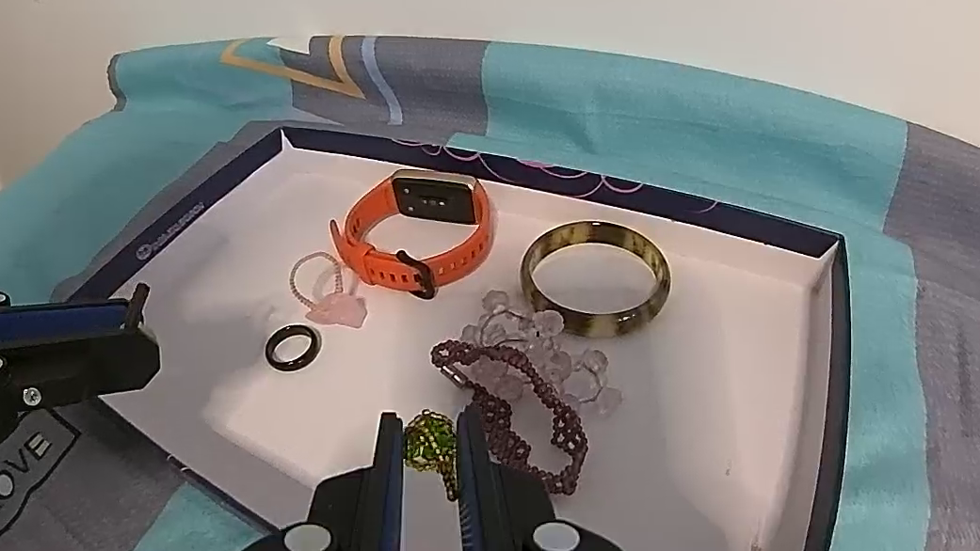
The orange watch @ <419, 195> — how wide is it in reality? ~69 millimetres
